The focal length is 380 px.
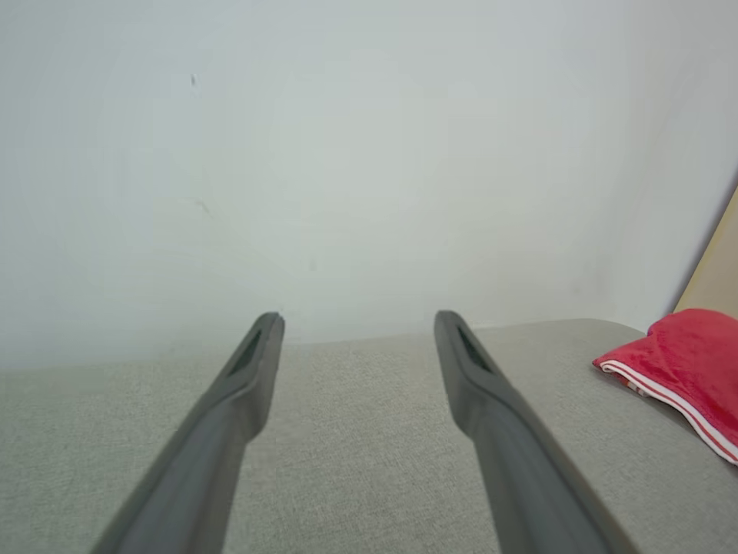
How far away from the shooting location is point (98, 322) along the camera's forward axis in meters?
0.51

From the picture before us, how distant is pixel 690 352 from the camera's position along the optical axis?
39.1 centimetres

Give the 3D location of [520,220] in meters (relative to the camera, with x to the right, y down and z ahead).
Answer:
(0.326, -0.121, 0.822)

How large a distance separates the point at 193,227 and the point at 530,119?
0.64 meters

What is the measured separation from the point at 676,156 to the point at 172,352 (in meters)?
1.25

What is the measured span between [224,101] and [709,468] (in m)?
0.65

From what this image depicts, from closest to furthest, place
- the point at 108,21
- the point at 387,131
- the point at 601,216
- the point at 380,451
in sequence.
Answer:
the point at 380,451
the point at 108,21
the point at 387,131
the point at 601,216

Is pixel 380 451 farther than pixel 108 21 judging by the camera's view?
No

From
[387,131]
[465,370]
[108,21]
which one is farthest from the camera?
[387,131]

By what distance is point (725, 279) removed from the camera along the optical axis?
952 millimetres

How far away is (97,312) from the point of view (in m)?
0.51

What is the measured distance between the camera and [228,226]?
21.79 inches

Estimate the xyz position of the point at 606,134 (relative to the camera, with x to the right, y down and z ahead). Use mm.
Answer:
(520, -312, 842)

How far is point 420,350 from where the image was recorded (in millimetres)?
422

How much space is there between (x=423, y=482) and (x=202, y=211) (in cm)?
46.0

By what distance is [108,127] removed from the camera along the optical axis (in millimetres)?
447

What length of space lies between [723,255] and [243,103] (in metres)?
1.18

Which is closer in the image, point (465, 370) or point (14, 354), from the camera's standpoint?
point (465, 370)

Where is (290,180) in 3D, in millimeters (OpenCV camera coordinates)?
(-119, -147, 571)

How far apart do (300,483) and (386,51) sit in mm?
586

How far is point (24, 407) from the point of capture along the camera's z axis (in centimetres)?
24.4

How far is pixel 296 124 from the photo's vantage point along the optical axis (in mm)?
548

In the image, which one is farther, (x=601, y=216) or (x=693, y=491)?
(x=601, y=216)
